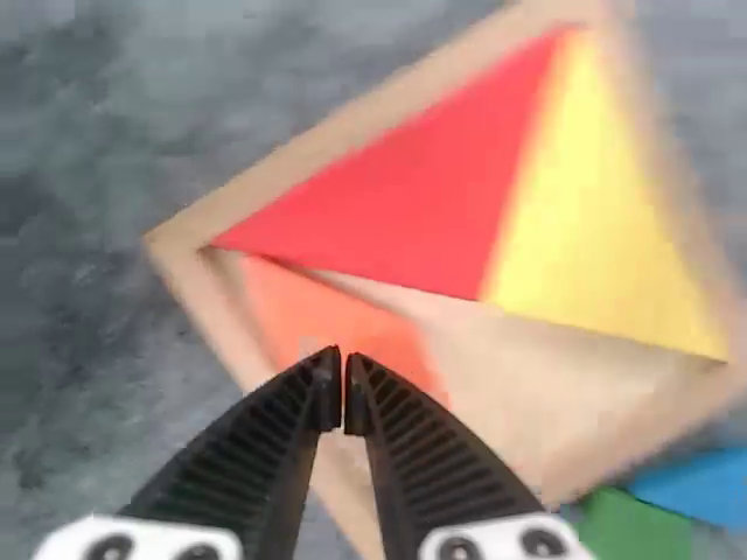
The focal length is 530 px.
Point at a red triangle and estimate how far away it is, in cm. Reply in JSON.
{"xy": [405, 212], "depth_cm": 12.9}
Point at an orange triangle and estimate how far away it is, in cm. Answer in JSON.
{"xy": [305, 315], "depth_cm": 13.7}
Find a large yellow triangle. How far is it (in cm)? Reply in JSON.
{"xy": [587, 257], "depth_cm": 13.1}
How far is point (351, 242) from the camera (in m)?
0.129
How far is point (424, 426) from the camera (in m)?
0.099
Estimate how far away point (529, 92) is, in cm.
12.5
